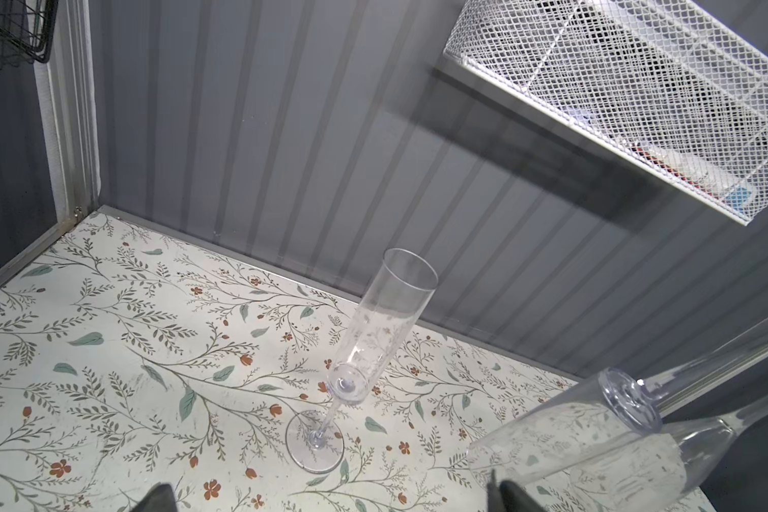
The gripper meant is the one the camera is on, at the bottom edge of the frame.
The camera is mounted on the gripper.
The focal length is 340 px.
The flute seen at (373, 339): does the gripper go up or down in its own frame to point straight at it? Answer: down
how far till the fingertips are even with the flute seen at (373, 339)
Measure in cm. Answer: 17.2 cm
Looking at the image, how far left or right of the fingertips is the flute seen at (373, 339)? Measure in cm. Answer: 3.4 cm to the right
